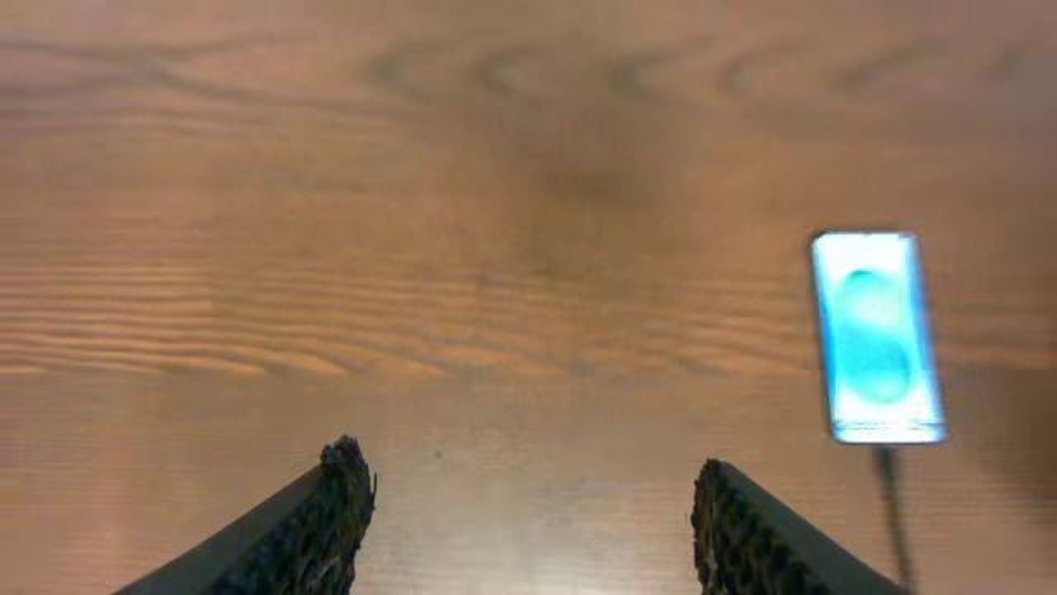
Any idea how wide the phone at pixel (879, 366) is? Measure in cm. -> Around 8.4 cm, I'd say.
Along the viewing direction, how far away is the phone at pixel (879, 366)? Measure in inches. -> About 15.3 in from the camera.
